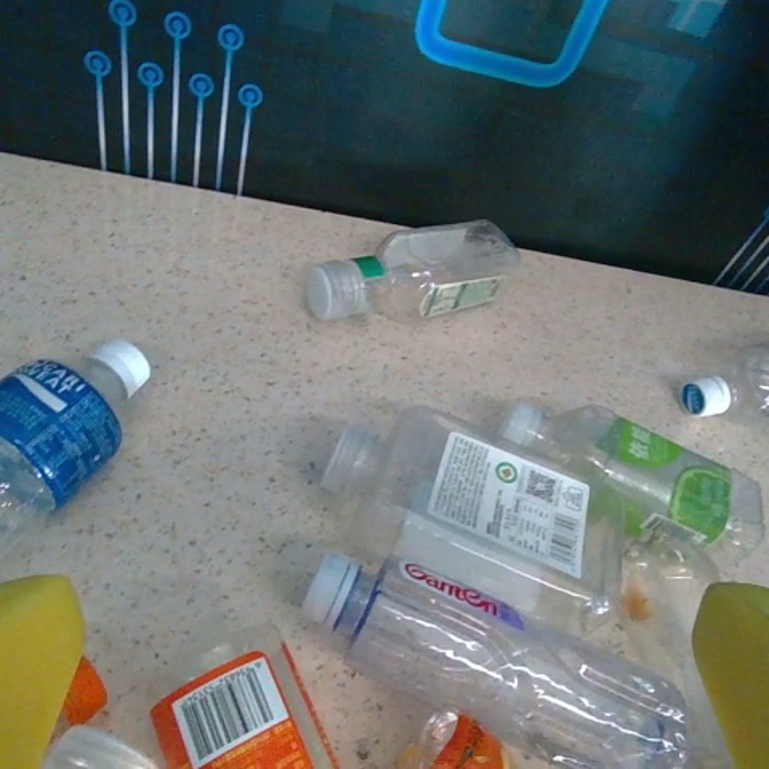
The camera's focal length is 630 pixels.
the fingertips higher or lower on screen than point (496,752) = higher
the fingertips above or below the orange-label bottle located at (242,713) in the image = above
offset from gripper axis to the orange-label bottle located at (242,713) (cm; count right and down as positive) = -5.2, 13.6
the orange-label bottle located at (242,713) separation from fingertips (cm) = 16.5
